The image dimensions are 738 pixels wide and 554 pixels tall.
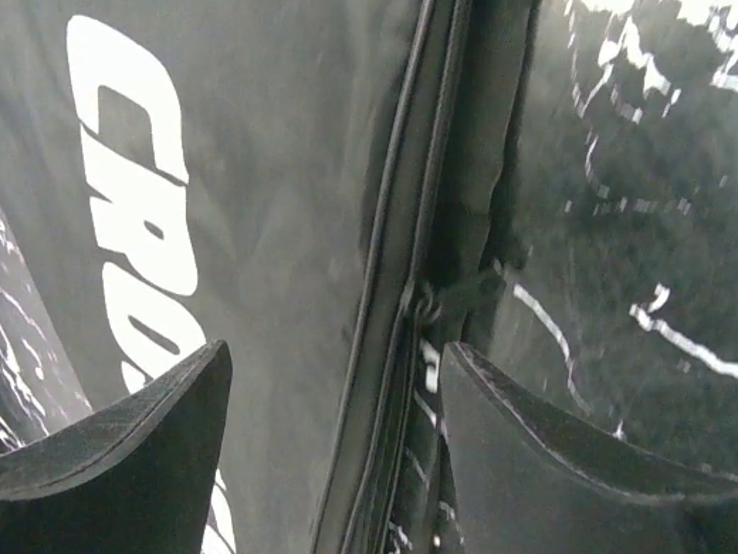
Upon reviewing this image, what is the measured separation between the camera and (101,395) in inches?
10.74

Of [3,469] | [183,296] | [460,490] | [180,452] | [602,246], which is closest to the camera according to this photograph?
[3,469]

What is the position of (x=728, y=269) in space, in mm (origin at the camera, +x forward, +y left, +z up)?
(150, -86, 2)

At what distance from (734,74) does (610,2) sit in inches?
1.20

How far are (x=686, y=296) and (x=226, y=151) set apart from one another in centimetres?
13.1

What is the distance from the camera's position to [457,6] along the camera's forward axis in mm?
140

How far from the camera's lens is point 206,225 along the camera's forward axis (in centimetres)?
19.6

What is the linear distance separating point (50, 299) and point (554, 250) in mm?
213

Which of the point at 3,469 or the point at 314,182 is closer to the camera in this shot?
the point at 3,469

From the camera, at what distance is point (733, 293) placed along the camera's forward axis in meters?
0.152

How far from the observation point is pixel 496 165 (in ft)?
0.545

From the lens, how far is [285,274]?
186 millimetres

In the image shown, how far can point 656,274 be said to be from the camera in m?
0.159

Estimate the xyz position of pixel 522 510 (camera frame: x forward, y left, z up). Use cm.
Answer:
(8.4, -2.1, -3.2)

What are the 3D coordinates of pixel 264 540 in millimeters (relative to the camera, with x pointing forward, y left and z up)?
(255, 44, -110)

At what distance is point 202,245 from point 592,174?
0.395ft

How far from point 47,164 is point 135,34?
0.075m

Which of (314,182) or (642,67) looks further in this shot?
(314,182)

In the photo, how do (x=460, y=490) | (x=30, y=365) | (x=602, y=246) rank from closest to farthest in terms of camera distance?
(x=460, y=490) → (x=602, y=246) → (x=30, y=365)

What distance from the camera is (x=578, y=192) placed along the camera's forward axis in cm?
15.9

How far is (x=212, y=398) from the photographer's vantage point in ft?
0.413

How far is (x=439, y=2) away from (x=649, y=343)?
0.339ft

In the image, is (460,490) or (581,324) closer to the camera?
(460,490)
